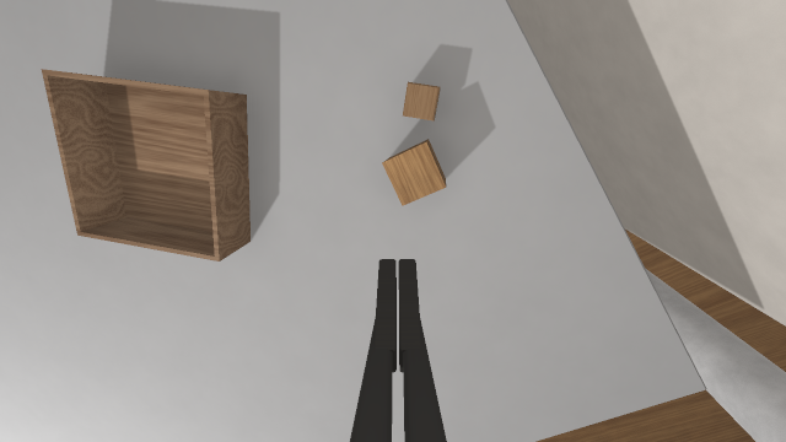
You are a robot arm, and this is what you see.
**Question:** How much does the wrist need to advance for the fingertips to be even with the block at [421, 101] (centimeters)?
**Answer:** Approximately 20.8 cm.

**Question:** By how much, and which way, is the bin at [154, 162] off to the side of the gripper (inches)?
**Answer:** From here, 11.6 in to the left.

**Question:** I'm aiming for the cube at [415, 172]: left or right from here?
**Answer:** My answer: right.

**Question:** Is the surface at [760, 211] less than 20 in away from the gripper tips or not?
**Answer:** Yep.

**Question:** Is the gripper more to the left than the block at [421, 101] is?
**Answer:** Yep.

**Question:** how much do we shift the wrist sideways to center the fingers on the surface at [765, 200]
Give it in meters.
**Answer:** About 0.364 m to the right, I think.

